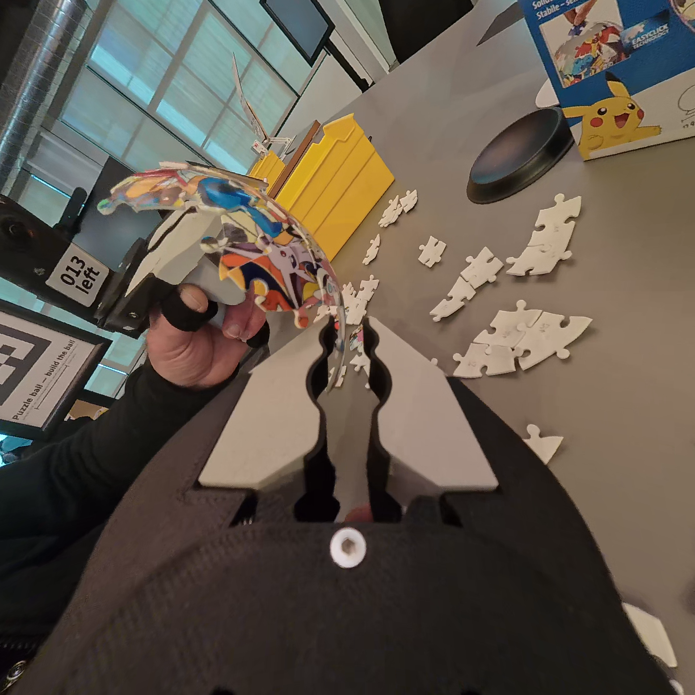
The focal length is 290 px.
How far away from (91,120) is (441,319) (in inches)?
208.09

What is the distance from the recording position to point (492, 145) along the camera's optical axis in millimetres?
271

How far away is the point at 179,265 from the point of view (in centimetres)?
17.2

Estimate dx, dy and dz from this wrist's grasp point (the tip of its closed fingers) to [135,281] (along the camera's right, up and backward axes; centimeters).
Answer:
(-14.1, 2.9, -4.0)

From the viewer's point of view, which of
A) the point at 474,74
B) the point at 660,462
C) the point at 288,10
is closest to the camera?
the point at 660,462

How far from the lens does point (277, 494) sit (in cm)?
6.5

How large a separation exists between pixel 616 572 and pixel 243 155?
5.199m

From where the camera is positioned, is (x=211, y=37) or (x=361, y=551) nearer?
(x=361, y=551)

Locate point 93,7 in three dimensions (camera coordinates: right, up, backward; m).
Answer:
(-2.534, 3.402, -2.914)

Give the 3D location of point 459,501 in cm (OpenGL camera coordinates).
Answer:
(2.3, -3.2, -6.1)

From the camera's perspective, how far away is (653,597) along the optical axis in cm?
10.1

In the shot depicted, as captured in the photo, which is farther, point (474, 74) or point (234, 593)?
point (474, 74)

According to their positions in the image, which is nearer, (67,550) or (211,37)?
(67,550)

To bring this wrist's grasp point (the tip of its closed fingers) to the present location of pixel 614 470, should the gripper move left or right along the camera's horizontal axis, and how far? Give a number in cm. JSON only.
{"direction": "right", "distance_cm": 11.1}

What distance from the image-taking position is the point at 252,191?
11.6 cm

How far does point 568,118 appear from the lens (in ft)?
0.604

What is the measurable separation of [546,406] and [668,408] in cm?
4.3

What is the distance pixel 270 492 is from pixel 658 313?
0.183m

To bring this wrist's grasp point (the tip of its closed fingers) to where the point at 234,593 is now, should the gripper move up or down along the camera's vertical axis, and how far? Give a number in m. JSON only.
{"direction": "down", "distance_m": 0.052}

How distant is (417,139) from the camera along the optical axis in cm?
45.1

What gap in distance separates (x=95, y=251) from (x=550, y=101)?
3919mm

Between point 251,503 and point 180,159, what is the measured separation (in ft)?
17.134

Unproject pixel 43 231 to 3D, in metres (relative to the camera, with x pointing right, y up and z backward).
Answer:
(-0.211, 0.081, -0.203)

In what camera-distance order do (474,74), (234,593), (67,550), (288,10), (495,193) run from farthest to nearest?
1. (288,10)
2. (474,74)
3. (67,550)
4. (495,193)
5. (234,593)

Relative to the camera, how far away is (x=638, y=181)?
6.70 inches

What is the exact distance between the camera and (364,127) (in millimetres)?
764

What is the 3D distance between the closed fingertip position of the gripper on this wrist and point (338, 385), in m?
0.159
